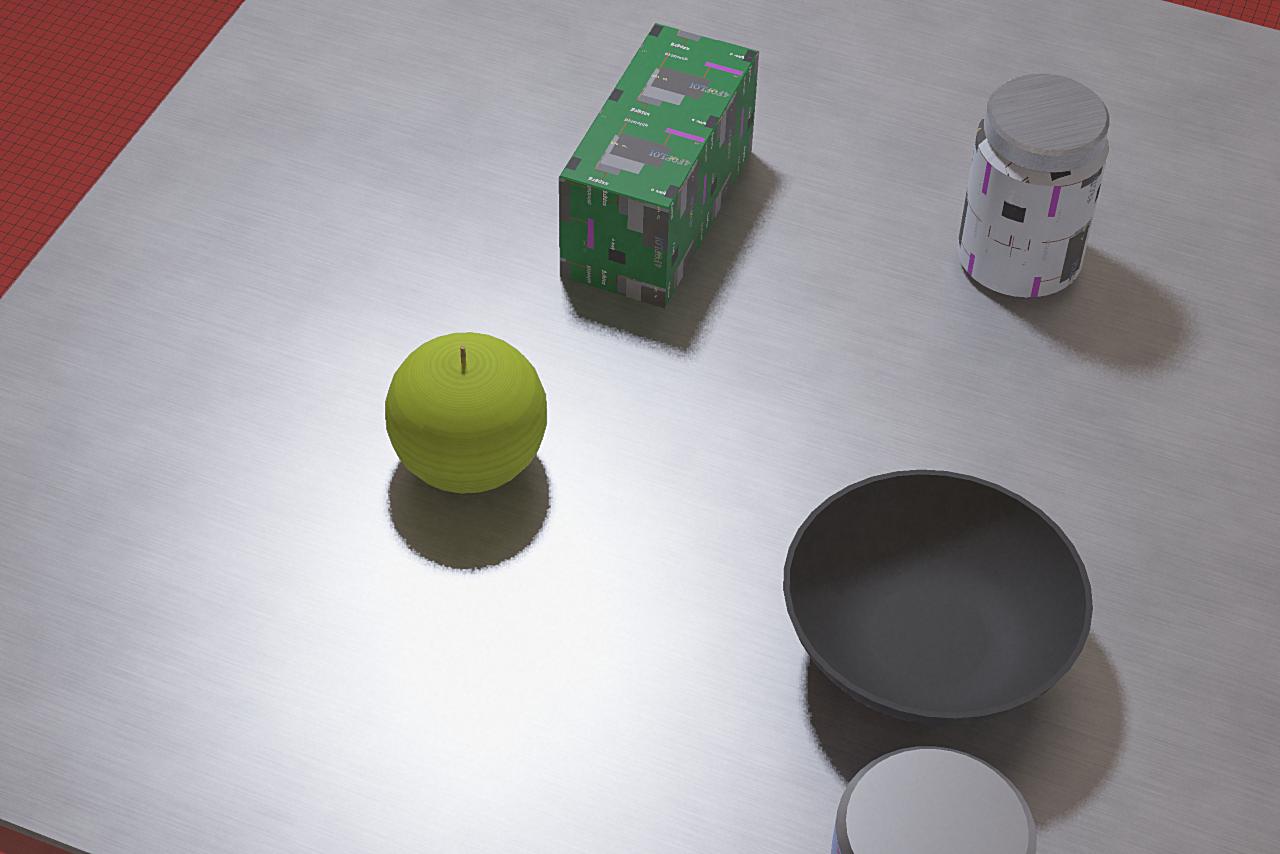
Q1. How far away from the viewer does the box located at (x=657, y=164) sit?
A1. 1178 millimeters.

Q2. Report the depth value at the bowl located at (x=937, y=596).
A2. 1088 millimeters.

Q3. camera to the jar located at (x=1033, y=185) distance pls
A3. 1156 millimeters.

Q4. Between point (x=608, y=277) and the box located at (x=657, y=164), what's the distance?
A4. 70 millimeters.

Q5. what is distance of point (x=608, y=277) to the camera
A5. 1211 millimeters.

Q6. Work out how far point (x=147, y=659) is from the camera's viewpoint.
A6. 1060 millimeters.

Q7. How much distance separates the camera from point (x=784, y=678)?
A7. 1060 millimeters.

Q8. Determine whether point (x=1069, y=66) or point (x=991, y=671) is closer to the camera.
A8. Point (x=991, y=671).

